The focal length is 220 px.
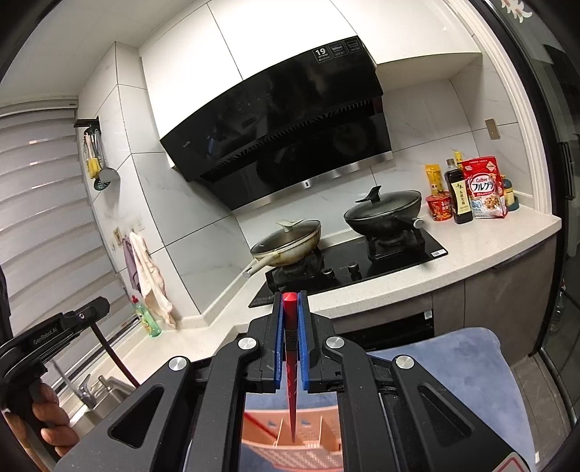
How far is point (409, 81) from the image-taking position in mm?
745

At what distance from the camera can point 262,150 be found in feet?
3.019

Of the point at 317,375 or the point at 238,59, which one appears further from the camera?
the point at 238,59

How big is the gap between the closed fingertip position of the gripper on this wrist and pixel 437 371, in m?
0.427

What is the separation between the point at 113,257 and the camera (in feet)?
2.874

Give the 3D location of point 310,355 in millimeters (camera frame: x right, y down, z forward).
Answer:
(6, 38, 71)

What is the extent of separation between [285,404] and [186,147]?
0.967m

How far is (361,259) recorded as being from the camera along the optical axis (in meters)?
0.857

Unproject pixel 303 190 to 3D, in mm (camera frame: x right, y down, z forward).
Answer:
(61, -281, 1146)

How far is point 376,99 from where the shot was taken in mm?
679

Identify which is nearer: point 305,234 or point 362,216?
point 362,216

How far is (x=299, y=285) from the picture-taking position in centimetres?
86.5

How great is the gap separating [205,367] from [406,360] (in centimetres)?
7.0

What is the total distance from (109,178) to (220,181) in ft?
1.794

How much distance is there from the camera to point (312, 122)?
31.63 inches

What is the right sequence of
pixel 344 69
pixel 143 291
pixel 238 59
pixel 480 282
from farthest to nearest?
pixel 143 291 → pixel 238 59 → pixel 344 69 → pixel 480 282

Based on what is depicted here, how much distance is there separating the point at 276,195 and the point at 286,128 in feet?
1.368

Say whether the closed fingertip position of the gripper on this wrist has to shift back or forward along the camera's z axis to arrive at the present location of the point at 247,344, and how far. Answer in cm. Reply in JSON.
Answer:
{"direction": "back", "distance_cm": 5.5}

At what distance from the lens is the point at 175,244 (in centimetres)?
80.0

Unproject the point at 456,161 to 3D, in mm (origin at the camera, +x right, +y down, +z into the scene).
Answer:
(744, -374, 759)

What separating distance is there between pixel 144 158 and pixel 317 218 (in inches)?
35.12

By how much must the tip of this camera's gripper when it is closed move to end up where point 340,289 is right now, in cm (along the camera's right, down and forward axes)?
(15.9, 11.3, 59.6)

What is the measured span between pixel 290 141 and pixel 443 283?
2.620ft

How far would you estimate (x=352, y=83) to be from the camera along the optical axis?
609mm

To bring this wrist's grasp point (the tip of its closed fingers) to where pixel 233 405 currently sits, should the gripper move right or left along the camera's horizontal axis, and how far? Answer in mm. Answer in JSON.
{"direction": "left", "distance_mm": 17}

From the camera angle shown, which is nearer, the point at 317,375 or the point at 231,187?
the point at 317,375

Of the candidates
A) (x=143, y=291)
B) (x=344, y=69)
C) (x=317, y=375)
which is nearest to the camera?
(x=317, y=375)
